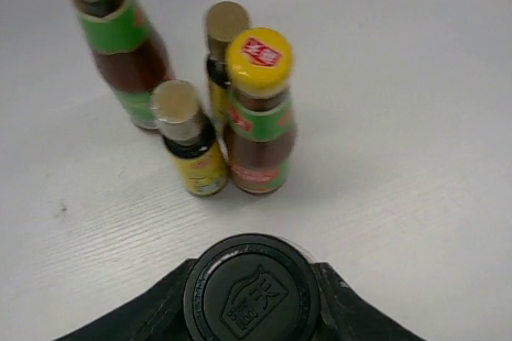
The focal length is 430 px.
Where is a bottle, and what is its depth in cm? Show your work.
Position in the image: (130, 57)
Edge pixels: (91, 47), (146, 19)
Apparent size = √((146 - 91)² + (47 - 19)²) = 62 px
True size ≈ 3.9 cm
Distance = focal length · true size / apparent size = 430 · 3.9 / 62 = 27.0 cm
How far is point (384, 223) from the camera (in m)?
0.389
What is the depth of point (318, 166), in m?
0.397
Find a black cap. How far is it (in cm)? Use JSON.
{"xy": [250, 294], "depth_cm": 9.9}
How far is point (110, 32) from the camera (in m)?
0.258
